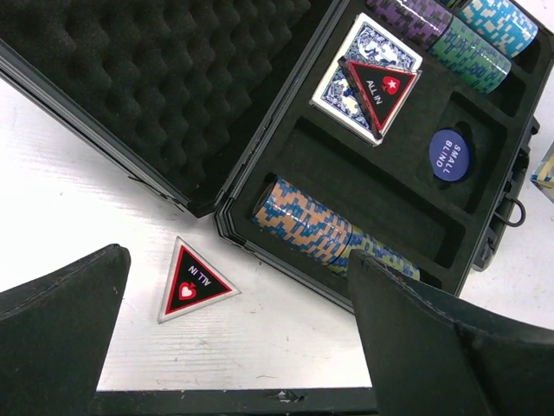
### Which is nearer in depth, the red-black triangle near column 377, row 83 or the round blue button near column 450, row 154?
the red-black triangle

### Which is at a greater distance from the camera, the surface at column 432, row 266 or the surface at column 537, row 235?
the surface at column 537, row 235

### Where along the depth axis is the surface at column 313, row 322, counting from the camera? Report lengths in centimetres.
around 33.5 cm

